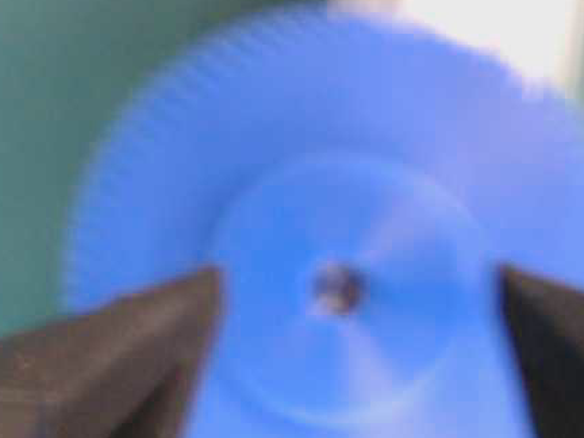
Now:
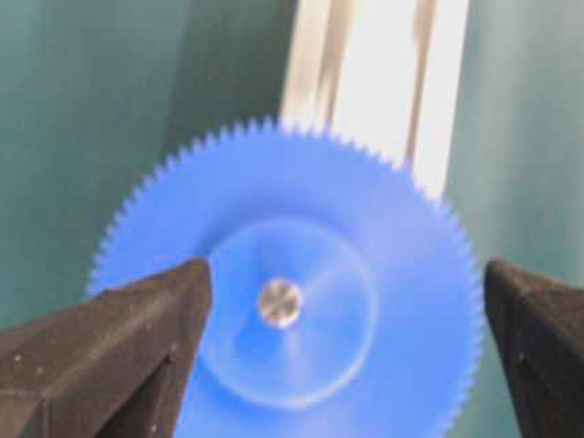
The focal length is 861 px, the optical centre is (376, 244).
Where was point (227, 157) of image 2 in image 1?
[251, 70]
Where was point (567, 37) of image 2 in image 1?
out of view
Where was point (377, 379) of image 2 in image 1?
[470, 369]
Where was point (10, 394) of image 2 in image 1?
on the gripper
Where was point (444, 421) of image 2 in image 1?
hidden
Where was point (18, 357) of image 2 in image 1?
on the gripper
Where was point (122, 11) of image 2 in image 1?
out of view
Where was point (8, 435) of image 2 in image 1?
on the gripper
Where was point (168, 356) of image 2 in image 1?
on the gripper
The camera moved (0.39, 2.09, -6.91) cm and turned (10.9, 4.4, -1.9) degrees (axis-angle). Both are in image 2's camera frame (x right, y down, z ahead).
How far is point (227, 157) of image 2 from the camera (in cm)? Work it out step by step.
Same point in image 1: (251, 70)
Lens distortion: small
Without the rotation = (251, 70) rotated by (-10.9, -4.4, 1.9) degrees = (189, 230)
Shift in y = 230 - 157 = 73 px
Pixels from centre = 230 - 244 = -14 px
Depth = (focal length * move down - pixels from centre * move ahead) / shift = (861 * 2.09 - (-14) * (-6.91)) / 73 = (1799.49 - 96.74) / 73 = 1702.75 / 73 = 23.3 cm
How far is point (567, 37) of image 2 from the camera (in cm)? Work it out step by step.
Same point in image 1: out of view, so can't triangulate
Depth ~ 32.4 cm
